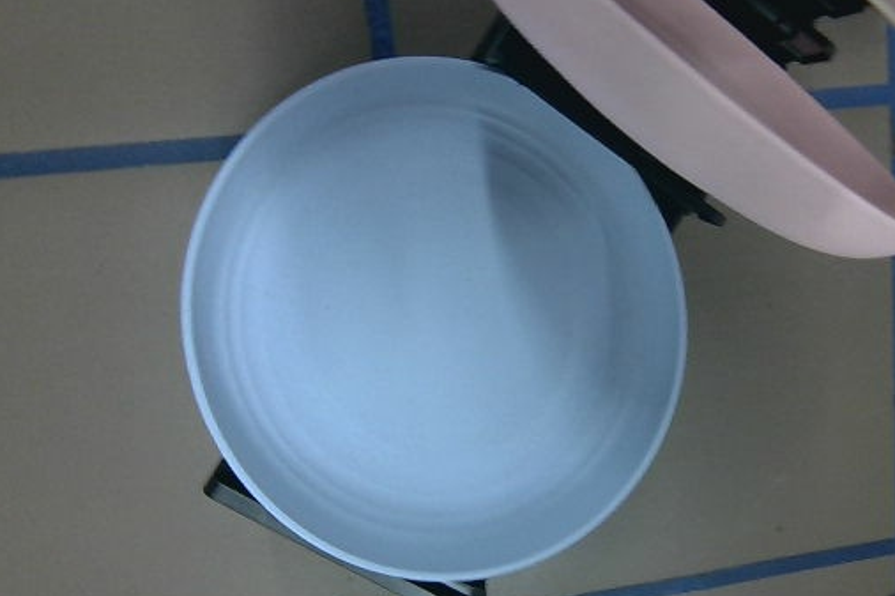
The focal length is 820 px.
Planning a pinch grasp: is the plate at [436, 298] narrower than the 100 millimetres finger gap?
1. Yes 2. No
2. No
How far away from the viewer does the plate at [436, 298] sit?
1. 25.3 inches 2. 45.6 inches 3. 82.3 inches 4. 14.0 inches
4. 14.0 inches
